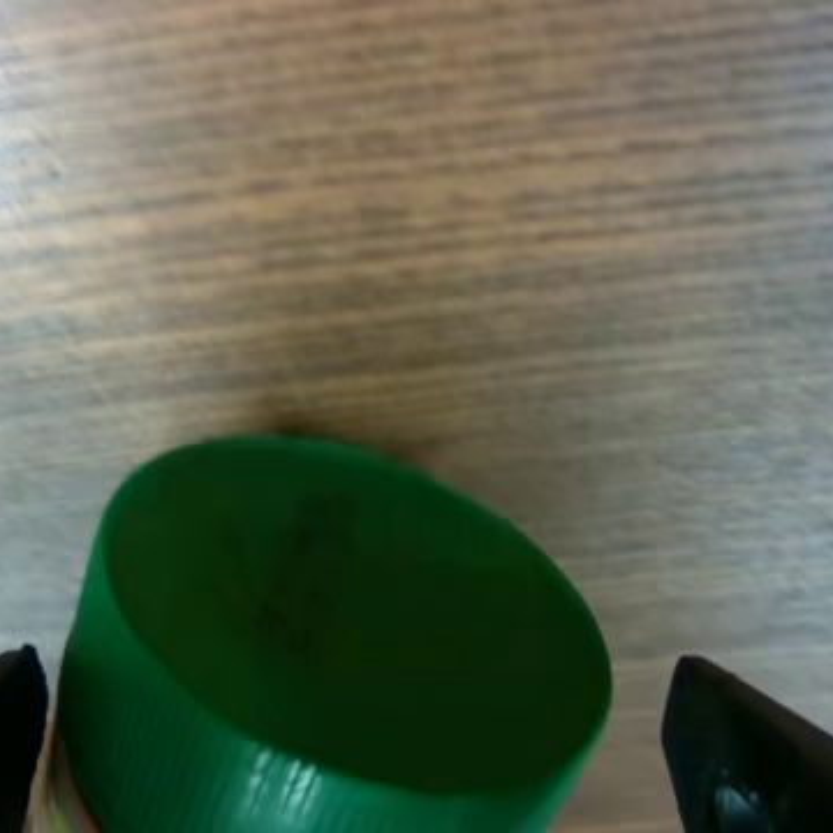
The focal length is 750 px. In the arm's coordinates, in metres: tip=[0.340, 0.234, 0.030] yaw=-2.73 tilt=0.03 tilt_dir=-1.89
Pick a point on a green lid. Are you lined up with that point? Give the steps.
Green lid: pixel (338, 679)
Going straight down, the gripper lands at: (349, 522)
Gap right in the image ≈ -0.002 m
Gap up in the image ≈ 0.016 m, ignoring height (the point only appears below the landing spot because of the viewpoint)
Image right, in the arm's axes = (cos(yaw), sin(yaw)) = (cos(-2.73), sin(-2.73)) = (-0.916, -0.400)
Image up, in the arm's axes = (-sin(yaw), cos(yaw)) = (0.400, -0.916)
Move = gap right * image right + gap up * image up = -0.002 * (-0.916, -0.400) + 0.016 * (0.400, -0.916) = (0.008, -0.014) m
New position = tip + move = (0.340, 0.234) + (0.008, -0.014) = (0.348, 0.220) m
Distance to move = sqrt(0.008^2 + (-0.014)^2) = 0.016 m
Lined up (within 0.02 m)? 0.016 < 0.02, so yes
